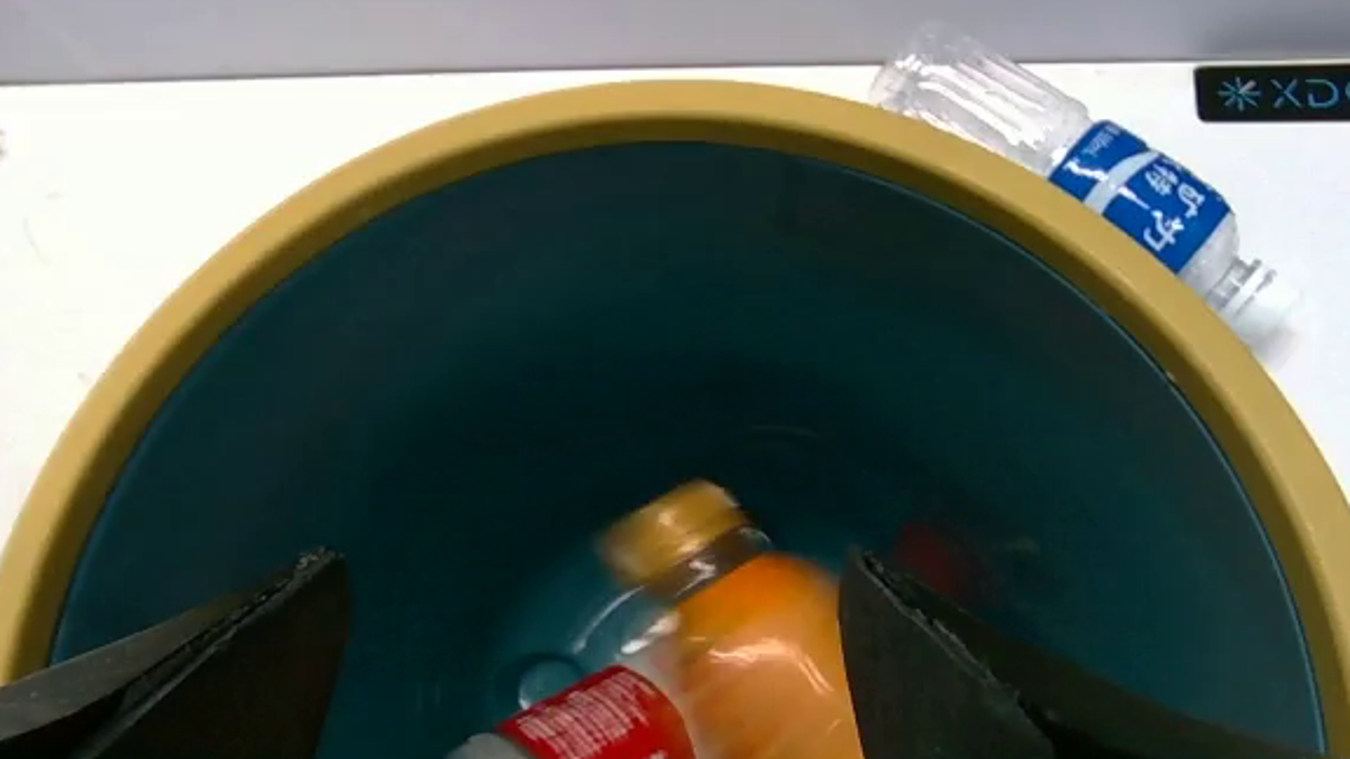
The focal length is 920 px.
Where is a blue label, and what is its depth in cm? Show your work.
Location: (1123, 176)
Edges: (1076, 144), (1206, 239)
Apparent size = √((1206 − 1076)² + (239 − 144)²) = 161 px
Real size ≈ 6.9 cm
Distance from the camera = focal length × real size ÷ apparent size = 920 × 6.9 ÷ 161 = 39.4 cm
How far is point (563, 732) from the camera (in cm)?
28.0
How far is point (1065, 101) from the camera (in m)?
0.463
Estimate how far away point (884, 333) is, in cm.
23.5
